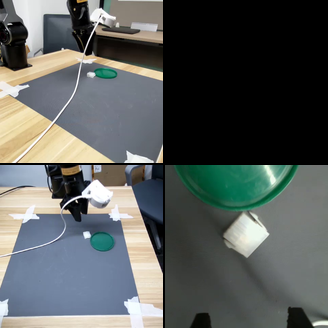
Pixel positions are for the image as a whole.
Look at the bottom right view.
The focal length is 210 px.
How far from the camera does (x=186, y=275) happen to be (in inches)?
6.59

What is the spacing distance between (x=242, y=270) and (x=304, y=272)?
0.170 feet

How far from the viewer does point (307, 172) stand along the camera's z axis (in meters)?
0.149

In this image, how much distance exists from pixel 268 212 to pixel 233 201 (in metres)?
0.028

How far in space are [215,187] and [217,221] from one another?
0.082ft

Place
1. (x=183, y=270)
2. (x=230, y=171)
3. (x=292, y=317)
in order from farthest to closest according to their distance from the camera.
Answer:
(x=183, y=270) → (x=230, y=171) → (x=292, y=317)

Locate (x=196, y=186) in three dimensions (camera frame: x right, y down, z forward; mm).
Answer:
(-35, -42, 144)

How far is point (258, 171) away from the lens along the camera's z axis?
0.142 meters

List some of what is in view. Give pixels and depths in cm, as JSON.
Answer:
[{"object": "terminal", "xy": [246, 234], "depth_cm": 15.1}, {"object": "lid", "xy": [234, 185], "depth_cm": 14.4}]

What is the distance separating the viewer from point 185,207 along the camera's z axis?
15.1 cm

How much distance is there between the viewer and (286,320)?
0.187 m

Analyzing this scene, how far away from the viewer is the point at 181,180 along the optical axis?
0.145 meters

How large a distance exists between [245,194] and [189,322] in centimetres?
12.0

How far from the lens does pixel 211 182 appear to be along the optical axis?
0.469 ft

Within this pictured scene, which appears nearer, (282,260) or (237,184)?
(237,184)

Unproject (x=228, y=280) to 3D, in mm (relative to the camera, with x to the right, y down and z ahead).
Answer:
(-15, 28, 171)

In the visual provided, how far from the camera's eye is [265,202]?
0.149m

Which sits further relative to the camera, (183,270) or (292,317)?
(183,270)
